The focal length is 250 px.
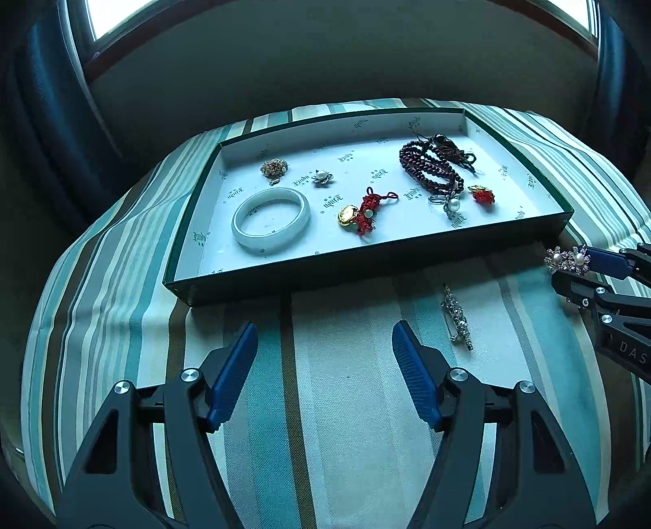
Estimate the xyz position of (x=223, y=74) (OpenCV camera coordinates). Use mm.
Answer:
(-282, -524, 504)

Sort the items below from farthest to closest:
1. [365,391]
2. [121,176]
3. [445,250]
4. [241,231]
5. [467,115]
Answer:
[121,176], [467,115], [241,231], [445,250], [365,391]

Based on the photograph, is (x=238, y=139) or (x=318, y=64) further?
(x=318, y=64)

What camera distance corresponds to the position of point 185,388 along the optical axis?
65 mm

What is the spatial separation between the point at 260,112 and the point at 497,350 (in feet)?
2.51

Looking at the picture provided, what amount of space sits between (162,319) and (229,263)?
0.07 m

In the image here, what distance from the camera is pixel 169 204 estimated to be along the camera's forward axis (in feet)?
0.88

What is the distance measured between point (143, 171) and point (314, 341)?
0.93 m

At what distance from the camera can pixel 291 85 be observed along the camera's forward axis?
1.852 feet

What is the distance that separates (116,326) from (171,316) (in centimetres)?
7.6

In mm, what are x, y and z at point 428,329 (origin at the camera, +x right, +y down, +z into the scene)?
(62, 40, 139)

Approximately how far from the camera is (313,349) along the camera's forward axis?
143 mm

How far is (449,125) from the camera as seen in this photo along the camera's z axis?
0.27 meters

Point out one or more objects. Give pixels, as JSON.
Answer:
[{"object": "milky white bangle", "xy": [271, 221]}]

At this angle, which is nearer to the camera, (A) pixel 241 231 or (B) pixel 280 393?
(B) pixel 280 393

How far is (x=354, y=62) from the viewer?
1.714ft

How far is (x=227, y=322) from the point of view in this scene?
16.1 centimetres

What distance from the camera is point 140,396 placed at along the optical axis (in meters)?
0.06
